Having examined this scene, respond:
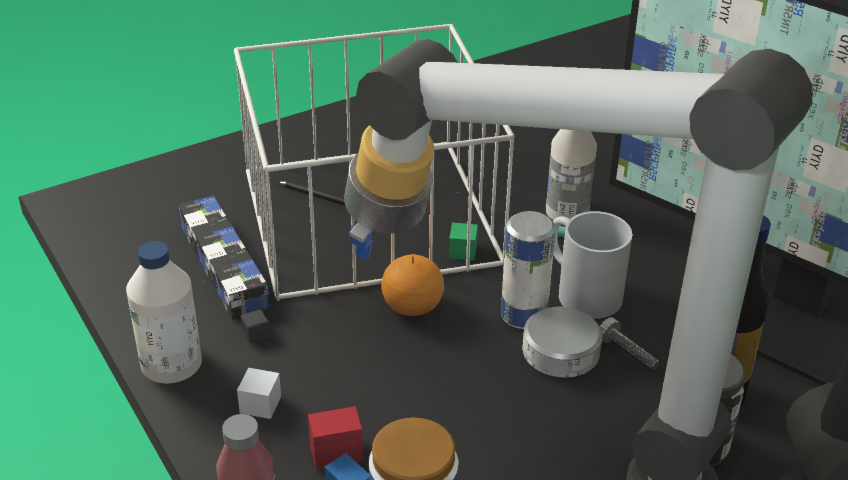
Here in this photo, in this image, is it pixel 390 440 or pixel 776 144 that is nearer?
pixel 776 144

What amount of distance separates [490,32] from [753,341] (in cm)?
247.1

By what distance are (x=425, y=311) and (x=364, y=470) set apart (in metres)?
0.241

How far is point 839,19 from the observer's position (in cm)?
117.4

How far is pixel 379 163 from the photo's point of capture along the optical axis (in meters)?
1.116

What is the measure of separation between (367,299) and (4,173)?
186.6 centimetres

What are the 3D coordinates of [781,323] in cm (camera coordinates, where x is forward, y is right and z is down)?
(137.0, 40.4, 9.4)

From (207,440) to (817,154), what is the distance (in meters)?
0.696

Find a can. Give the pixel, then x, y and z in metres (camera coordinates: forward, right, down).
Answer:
[562, 342], at (1.305, 0.149, 0.110)

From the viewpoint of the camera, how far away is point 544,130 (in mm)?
1697

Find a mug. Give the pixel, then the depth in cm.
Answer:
(590, 269), 134.5 cm

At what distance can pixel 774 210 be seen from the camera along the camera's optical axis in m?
1.331

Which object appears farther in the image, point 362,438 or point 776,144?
point 362,438

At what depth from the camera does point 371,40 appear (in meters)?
3.532

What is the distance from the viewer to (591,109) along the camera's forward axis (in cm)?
95.3

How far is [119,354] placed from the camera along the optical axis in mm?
1335

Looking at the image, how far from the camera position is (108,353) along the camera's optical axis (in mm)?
1337

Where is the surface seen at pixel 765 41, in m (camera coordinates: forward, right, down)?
(1.236, 0.348, -0.202)

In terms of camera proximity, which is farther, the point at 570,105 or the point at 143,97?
the point at 143,97
